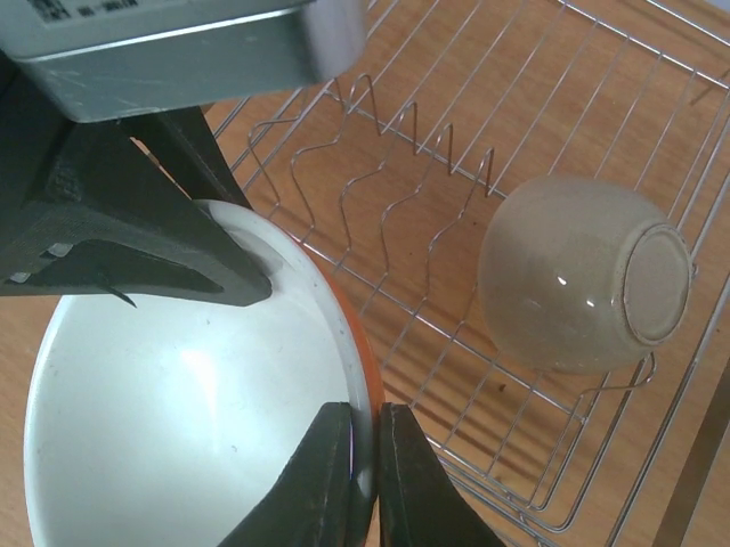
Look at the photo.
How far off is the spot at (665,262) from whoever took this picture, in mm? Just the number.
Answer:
215
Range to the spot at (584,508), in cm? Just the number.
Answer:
29.6
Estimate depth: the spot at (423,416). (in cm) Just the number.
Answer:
30.7
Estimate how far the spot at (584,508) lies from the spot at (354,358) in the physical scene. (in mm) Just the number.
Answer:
292
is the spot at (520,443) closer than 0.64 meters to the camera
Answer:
Yes.
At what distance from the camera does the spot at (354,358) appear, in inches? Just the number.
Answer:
3.6
